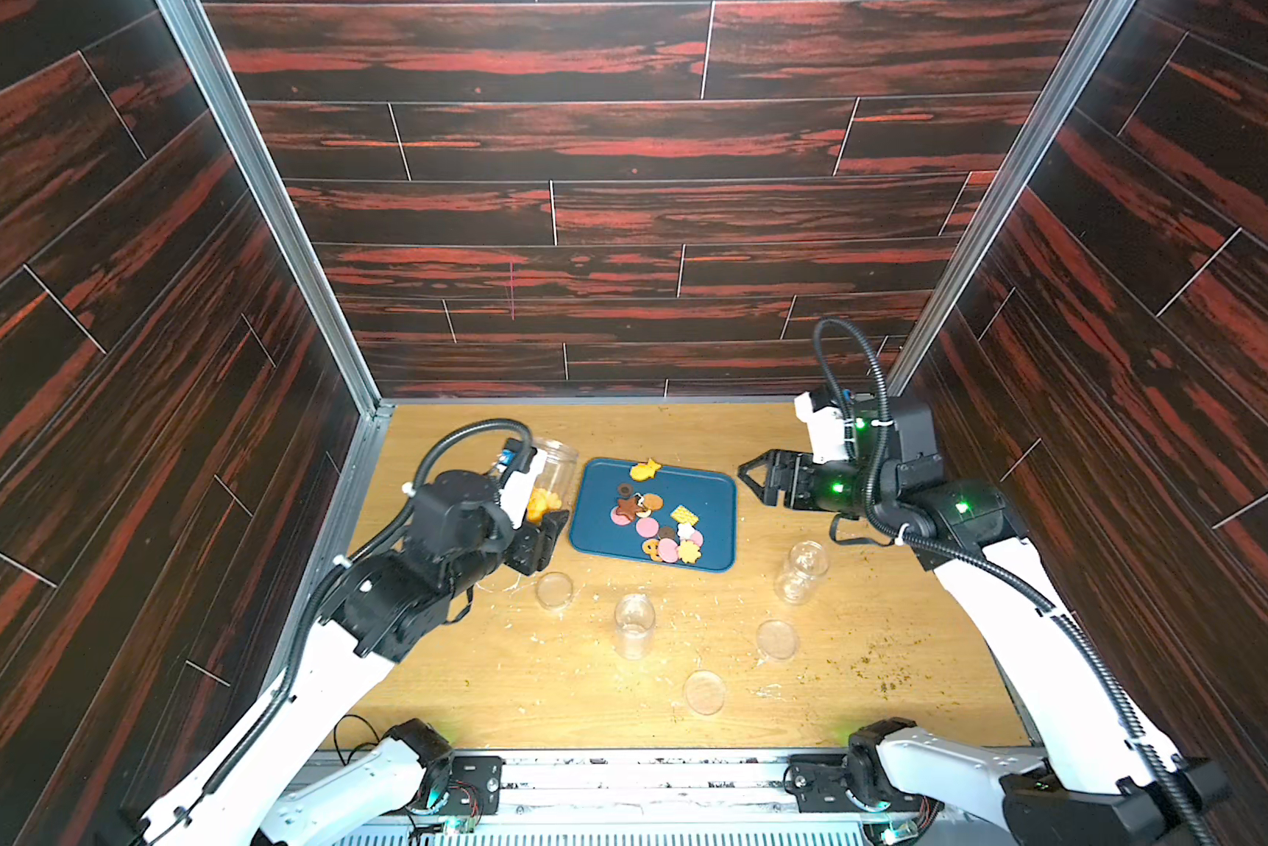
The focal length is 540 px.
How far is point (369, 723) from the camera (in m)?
0.759
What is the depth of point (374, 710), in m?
0.825
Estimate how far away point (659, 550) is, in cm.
96.7
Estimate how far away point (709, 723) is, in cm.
81.2
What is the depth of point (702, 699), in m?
0.829
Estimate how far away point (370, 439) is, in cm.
118.7
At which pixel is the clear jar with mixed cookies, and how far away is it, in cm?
(635, 623), 90.5 cm
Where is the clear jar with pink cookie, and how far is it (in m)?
(807, 557), 0.860 m
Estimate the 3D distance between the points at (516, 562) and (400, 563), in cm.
13.9
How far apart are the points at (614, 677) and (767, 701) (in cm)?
23.8
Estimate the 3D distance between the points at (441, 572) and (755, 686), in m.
0.583
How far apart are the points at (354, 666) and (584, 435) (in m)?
0.783
